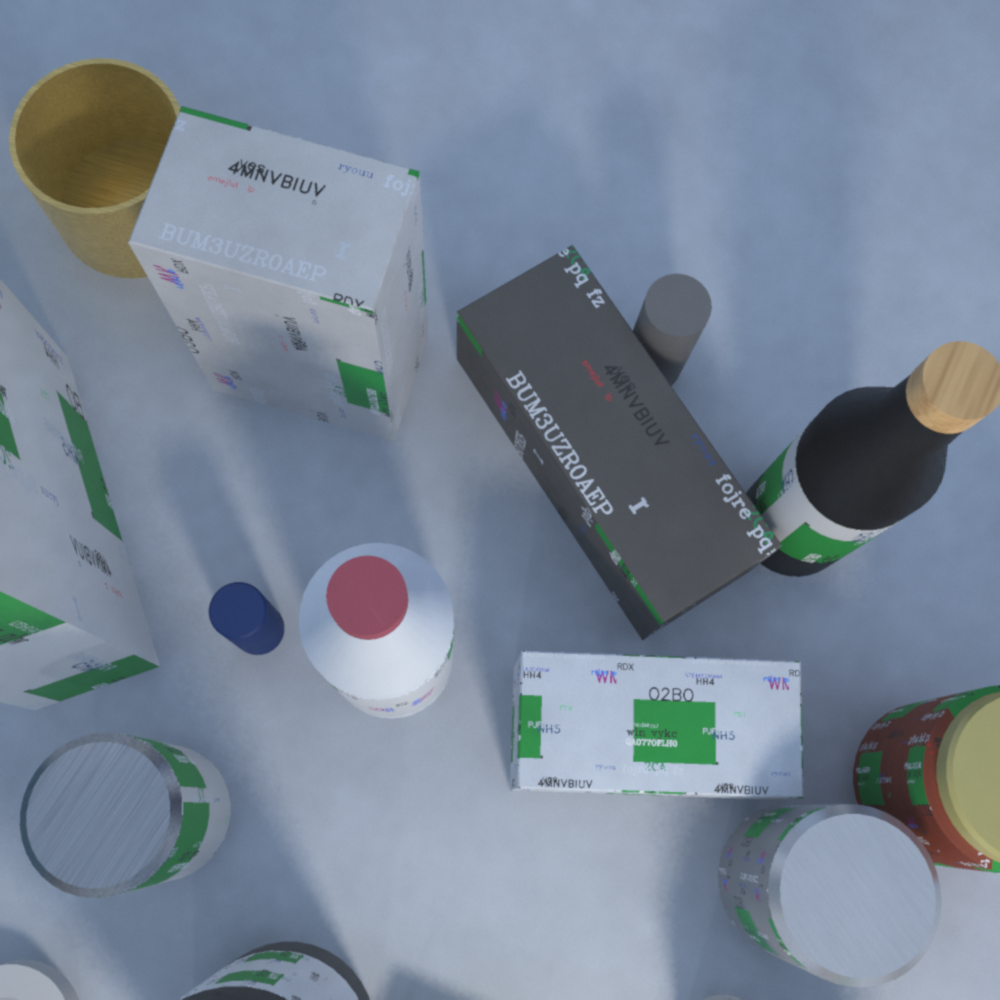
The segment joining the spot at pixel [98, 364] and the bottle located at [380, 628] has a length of 31 cm.
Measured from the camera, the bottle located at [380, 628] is 45 cm away.
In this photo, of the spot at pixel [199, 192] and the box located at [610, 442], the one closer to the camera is the spot at pixel [199, 192].
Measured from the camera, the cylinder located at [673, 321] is 60 cm away.
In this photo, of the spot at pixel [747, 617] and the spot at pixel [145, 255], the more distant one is the spot at pixel [747, 617].
